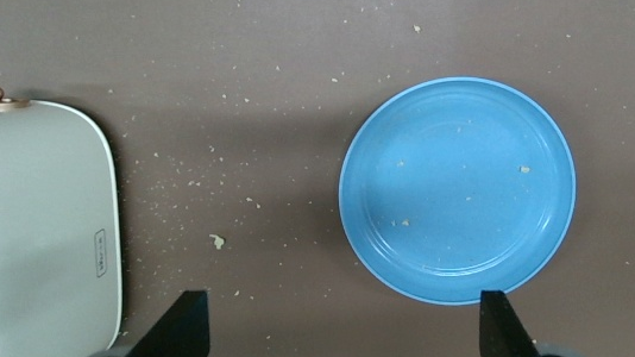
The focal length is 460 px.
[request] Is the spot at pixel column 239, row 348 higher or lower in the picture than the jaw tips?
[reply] lower
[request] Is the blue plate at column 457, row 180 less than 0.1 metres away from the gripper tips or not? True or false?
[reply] false
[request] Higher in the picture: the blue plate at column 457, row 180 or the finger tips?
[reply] the blue plate at column 457, row 180
